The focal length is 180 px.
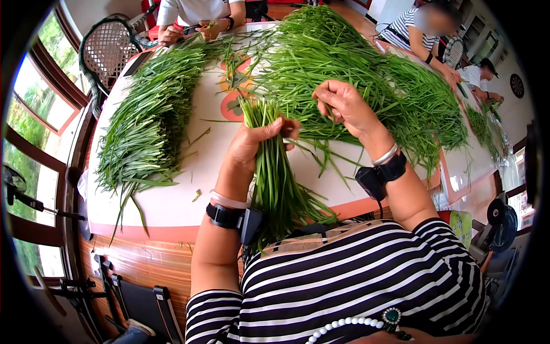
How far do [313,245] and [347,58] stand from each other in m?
0.46

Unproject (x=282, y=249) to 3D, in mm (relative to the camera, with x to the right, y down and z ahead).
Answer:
(14, 128, 242)

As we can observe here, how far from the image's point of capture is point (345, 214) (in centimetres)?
34.7

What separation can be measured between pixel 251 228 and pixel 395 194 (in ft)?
0.85

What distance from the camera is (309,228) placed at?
0.30 m

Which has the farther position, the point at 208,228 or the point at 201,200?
the point at 201,200

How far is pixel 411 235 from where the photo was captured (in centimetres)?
18.0

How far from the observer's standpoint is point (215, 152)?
15.03 inches

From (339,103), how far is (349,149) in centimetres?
16.6

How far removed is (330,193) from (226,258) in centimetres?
24.7

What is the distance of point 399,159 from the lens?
0.805 ft

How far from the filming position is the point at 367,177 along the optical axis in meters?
0.27

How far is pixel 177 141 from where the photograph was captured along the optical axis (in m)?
0.36

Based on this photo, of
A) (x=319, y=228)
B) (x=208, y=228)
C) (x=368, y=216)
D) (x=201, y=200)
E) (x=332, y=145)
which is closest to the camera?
(x=208, y=228)

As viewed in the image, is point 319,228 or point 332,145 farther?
point 332,145

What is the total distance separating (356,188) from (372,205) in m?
0.07

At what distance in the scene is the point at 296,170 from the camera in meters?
0.37

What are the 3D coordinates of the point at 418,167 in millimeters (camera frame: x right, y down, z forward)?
(433, 11, 388)

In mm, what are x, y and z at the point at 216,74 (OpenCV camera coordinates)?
(-169, -267, 455)

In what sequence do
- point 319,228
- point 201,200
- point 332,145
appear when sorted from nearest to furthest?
point 319,228 < point 201,200 < point 332,145

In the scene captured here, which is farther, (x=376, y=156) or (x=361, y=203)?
(x=361, y=203)

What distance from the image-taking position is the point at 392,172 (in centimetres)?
24.8

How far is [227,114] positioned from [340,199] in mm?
331
